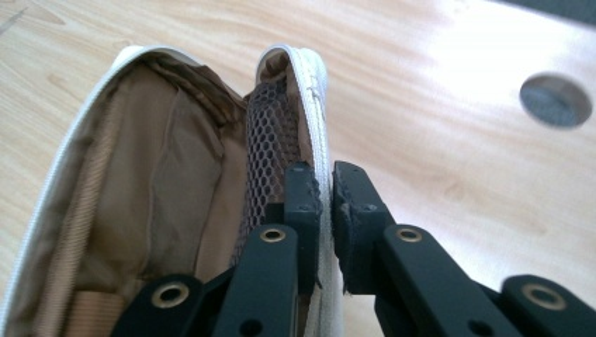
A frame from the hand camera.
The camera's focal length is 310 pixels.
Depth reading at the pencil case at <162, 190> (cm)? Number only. 15.4
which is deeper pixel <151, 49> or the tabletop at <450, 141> tabletop at <450, 141>
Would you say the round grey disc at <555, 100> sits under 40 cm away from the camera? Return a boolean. True
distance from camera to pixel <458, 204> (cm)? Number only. 20.5
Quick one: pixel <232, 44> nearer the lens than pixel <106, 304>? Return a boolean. False
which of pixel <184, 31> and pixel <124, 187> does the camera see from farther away pixel <184, 31>
